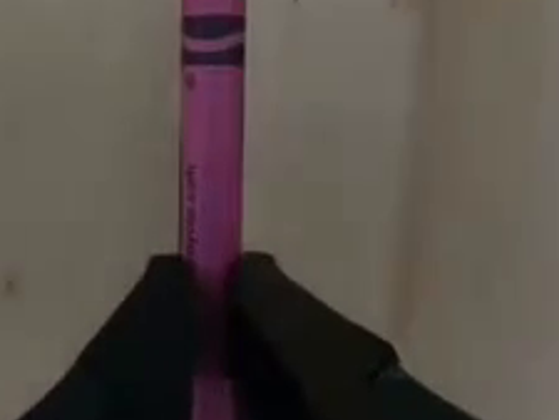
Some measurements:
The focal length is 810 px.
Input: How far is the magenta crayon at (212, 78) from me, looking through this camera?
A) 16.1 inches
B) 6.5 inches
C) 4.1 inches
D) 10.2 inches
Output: C
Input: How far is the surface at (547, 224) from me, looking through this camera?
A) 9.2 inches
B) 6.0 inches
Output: B
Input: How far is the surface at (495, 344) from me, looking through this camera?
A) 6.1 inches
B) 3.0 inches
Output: A
